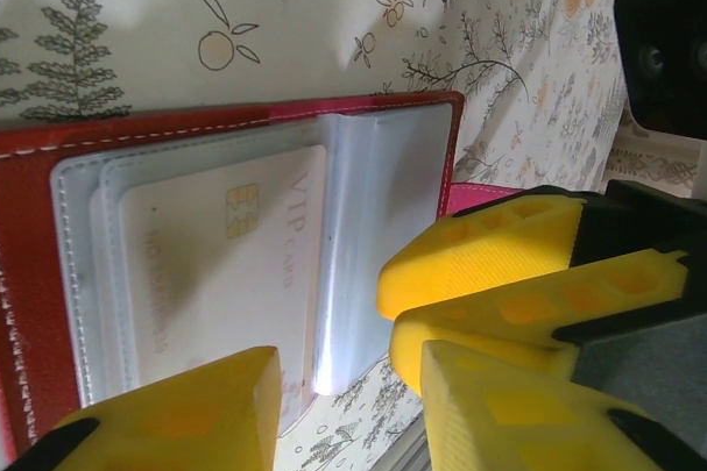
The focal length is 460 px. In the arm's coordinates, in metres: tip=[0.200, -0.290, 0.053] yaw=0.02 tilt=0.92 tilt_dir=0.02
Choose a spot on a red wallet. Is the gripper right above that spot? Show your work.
Red wallet: pixel (14, 269)
Spot straight below the gripper: (252, 309)
Gap right in the picture ≈ -0.041 m
Gap up in the picture ≈ 0.032 m
Picture right, in the arm's axes = (cos(yaw), sin(yaw)) = (cos(0.02), sin(0.02)) = (1.000, 0.020)
Picture up, in the arm's axes = (-sin(yaw), cos(yaw)) = (-0.020, 1.000)
Move = gap right × picture right + gap up × picture up = -0.041 × (1.000, 0.020) + 0.032 × (-0.020, 1.000) = (-0.042, 0.031) m
New position = tip + move = (0.200, -0.290) + (-0.042, 0.031) = (0.158, -0.259) m
Length of the move = √((-0.042)² + 0.031²) = 0.052 m
Lined up (within 0.02 m)? 0.052 ≥ 0.02, so no
